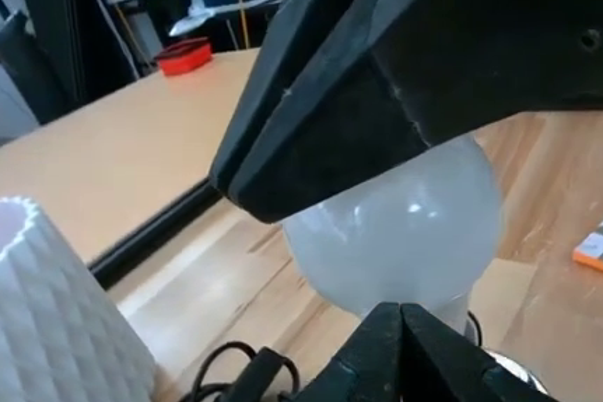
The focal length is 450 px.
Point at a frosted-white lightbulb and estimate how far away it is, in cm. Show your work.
Location: (402, 233)
Opposite edges: (332, 303), (501, 222)
Size in pixels = √((501 - 332)² + (303 - 222)²) = 187 px
Physical size ≈ 5.0 cm
Distance = focal length × physical size / size in pixels = 450 × 5.0 / 187 = 12.0 cm
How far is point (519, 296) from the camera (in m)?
0.258
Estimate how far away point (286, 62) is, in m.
0.102
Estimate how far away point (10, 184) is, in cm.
72.5
